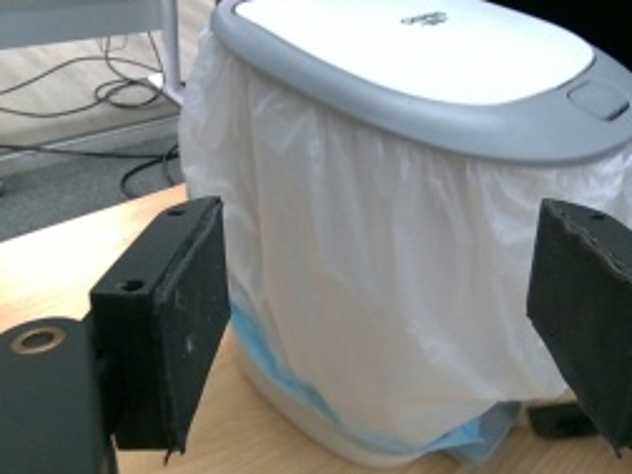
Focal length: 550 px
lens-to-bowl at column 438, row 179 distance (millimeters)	not found
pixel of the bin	column 417, row 234
